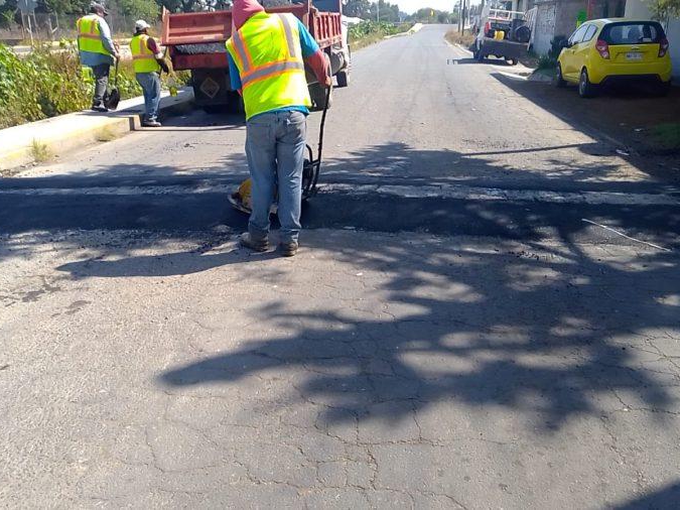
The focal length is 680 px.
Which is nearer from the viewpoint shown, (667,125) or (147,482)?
(147,482)

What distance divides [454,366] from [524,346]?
503 millimetres

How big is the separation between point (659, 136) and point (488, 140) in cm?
254

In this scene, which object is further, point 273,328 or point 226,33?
point 226,33

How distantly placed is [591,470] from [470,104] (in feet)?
43.0

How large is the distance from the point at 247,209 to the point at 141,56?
6.43 metres

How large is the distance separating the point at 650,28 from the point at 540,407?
43.1 ft

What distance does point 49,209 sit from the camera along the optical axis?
6.81 metres

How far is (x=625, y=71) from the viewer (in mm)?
13899

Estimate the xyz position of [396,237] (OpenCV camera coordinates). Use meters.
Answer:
(0.49, -0.15, 5.90)

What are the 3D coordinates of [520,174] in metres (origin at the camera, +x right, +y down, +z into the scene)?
(2.14, -0.95, 8.11)

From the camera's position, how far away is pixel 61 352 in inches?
157

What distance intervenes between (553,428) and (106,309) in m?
2.95

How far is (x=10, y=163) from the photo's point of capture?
8.76m

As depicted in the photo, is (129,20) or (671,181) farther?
(129,20)

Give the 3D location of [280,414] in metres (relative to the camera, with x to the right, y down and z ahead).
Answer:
(-0.29, 0.79, 3.35)

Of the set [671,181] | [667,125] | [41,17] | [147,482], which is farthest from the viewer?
[41,17]

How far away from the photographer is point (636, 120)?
11989 millimetres

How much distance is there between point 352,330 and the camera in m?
4.18

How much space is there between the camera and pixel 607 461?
9.88 feet

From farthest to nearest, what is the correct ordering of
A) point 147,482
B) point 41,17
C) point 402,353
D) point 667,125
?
1. point 41,17
2. point 667,125
3. point 402,353
4. point 147,482

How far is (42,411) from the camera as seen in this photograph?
3.41 m

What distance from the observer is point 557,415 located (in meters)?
3.33
